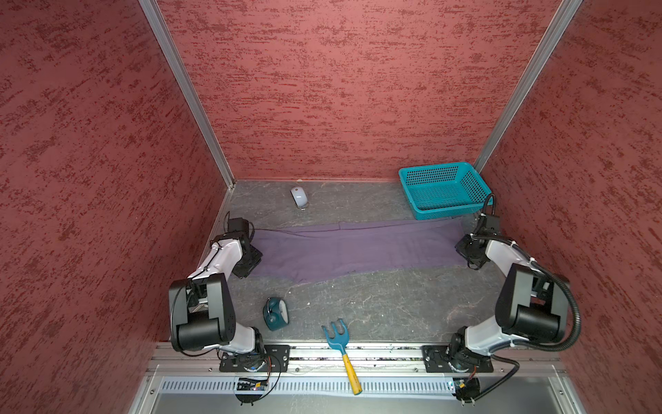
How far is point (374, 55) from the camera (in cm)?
81.8
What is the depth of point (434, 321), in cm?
83.3
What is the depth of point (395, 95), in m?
0.92
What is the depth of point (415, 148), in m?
1.12
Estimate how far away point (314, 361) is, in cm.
76.0
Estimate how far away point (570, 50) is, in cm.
73.8
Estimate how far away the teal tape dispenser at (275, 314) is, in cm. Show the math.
True size ≈ 9.7 cm
Opposite edges: (275, 297), (275, 330)
Size in the image = 330 − 297 = 33 px
Focal length ≈ 250 px
Distance = focal length × true size / size in the image = 250 × 9.7 / 33 = 73.5 cm
